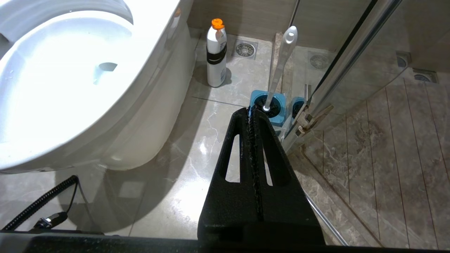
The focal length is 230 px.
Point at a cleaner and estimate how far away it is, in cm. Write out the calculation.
Pixel: (216, 53)
Edges: (206, 52), (226, 52)
Size in pixels = 226 - 206 = 20 px
Real size ≈ 6.2 cm
Distance from the camera = focal length * real size / size in pixels = 230 * 6.2 / 20 = 71.3 cm
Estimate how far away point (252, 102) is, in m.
0.644
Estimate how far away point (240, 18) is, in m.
0.905
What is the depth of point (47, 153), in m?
0.324
